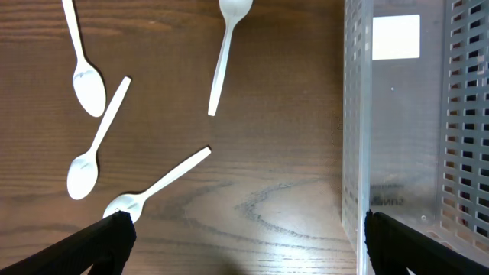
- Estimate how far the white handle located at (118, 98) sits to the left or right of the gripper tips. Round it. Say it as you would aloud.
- Left by fifteen centimetres
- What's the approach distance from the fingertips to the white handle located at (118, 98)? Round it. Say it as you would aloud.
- Twenty-two centimetres
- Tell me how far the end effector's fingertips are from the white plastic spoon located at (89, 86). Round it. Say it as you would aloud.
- Twenty-nine centimetres
